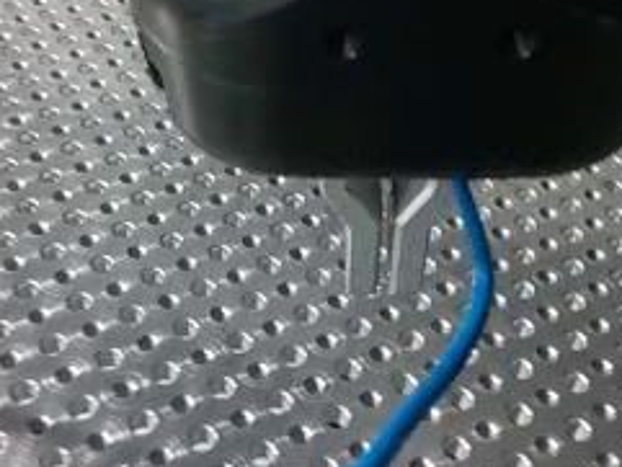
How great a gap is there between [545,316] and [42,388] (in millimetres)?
186

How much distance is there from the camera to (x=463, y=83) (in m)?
0.084

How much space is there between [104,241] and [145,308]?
1.51 inches

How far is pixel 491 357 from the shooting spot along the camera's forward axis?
0.284m

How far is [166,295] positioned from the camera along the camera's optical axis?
29.1 cm

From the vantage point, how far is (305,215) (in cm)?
32.8

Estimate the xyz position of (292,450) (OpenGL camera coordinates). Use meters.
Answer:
(-0.006, -0.069, -0.251)

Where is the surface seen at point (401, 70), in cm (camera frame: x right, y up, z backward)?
(1.0, 1.7, -8.2)

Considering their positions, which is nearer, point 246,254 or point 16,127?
point 246,254

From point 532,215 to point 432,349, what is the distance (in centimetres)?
9.4

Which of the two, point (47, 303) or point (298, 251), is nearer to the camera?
point (47, 303)

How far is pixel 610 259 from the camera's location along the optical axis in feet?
1.074

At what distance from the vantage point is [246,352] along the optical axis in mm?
276

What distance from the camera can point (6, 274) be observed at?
29.1 cm

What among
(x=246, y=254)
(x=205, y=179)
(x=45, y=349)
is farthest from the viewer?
(x=205, y=179)

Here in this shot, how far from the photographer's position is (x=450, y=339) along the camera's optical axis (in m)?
0.288

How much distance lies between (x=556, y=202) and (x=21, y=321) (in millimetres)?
227

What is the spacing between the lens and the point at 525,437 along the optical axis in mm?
261

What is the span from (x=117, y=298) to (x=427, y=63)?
226 millimetres

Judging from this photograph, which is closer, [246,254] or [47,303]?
[47,303]

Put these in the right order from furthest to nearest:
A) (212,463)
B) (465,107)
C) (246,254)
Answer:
(246,254) → (212,463) → (465,107)

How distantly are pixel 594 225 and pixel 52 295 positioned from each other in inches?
8.97

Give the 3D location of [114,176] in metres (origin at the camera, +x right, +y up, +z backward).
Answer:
(-0.083, 0.024, -0.333)
